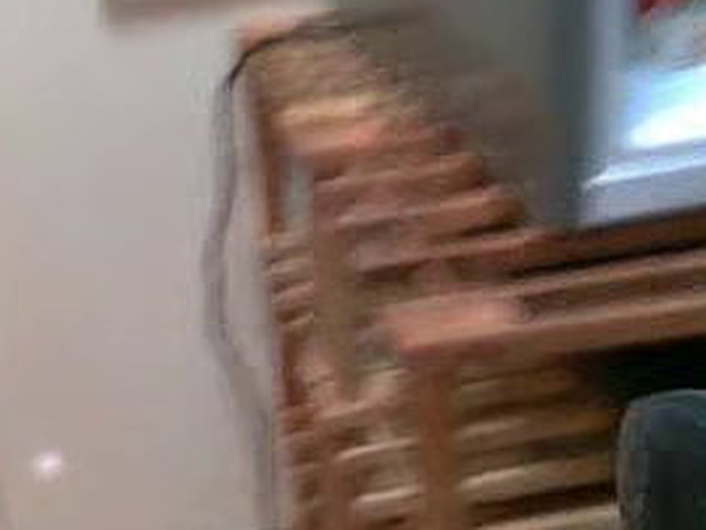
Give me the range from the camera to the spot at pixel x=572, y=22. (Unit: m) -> 0.463 meters
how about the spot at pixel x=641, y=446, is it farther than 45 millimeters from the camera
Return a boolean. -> true
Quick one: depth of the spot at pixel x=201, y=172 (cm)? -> 90.8 centimeters
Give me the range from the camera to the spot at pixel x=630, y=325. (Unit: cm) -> 45.4 centimeters
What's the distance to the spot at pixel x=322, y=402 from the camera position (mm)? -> 737 millimeters
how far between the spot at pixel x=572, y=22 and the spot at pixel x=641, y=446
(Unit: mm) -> 386 millimeters
